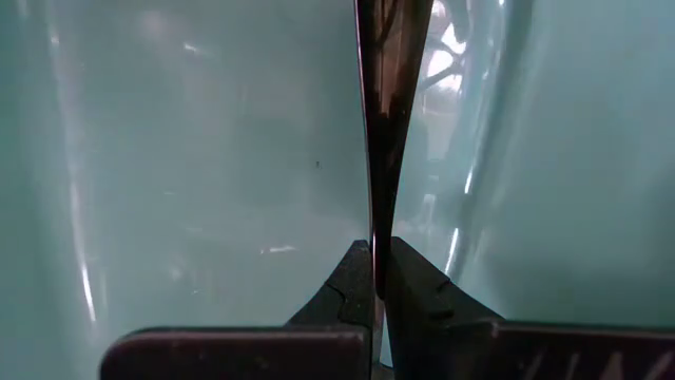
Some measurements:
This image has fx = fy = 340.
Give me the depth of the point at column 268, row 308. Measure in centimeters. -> The depth is 14.4 cm.
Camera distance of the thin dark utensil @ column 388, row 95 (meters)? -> It's roughly 0.076 m from the lens.
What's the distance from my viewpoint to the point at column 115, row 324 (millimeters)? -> About 153 mm.
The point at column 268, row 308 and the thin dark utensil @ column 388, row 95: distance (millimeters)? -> Straight line: 107 mm.
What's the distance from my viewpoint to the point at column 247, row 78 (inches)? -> Looks like 4.4 in.
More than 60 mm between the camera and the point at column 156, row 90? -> yes
